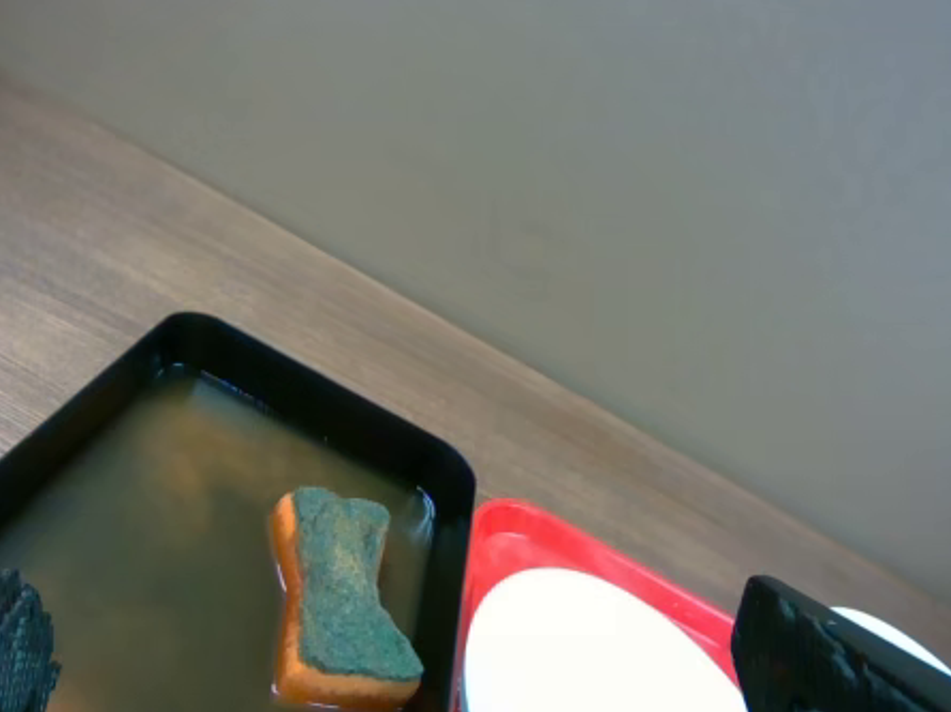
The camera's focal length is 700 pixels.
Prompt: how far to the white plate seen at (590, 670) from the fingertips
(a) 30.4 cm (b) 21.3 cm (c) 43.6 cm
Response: (a)

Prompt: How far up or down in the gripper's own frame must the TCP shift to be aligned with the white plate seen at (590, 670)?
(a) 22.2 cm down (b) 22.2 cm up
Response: (a)

